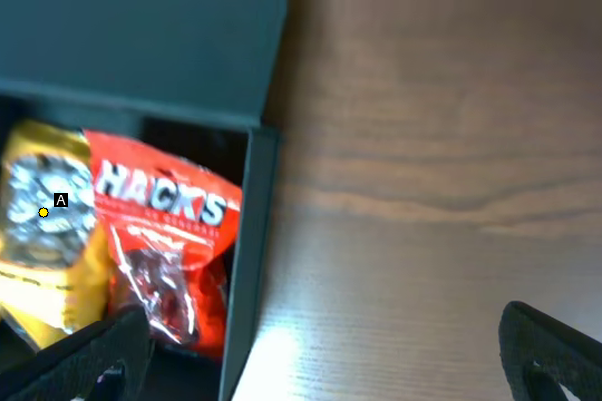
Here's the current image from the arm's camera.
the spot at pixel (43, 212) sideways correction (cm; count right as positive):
-19.3
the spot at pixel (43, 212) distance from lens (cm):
25.0
